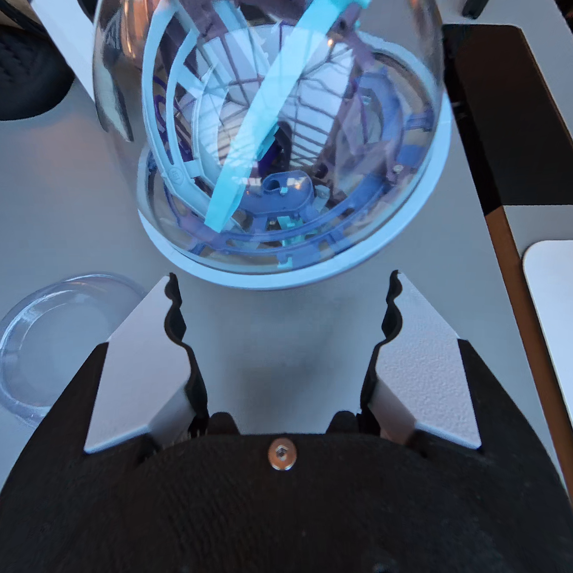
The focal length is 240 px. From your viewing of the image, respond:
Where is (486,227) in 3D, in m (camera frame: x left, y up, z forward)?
(-0.178, 0.053, 0.213)

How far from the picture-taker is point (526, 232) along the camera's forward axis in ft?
0.698

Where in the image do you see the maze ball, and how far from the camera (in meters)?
(279, 139), 0.080 meters

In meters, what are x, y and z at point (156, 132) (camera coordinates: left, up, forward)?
(0.048, 0.057, 0.088)

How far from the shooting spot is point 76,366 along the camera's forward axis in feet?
0.560

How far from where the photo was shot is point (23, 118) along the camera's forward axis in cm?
23.2

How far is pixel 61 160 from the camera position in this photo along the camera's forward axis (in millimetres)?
221

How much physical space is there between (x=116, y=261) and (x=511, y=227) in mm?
340

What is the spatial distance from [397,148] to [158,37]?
0.293 ft

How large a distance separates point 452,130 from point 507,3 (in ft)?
0.786

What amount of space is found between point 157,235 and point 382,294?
0.164 m

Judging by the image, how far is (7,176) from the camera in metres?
0.214

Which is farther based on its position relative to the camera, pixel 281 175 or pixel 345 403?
pixel 345 403

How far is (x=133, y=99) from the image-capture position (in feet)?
0.286

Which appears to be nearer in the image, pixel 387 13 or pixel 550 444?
pixel 387 13

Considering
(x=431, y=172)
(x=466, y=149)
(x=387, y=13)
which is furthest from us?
(x=466, y=149)

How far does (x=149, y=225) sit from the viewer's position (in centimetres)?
13.2

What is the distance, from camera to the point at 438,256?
0.205m
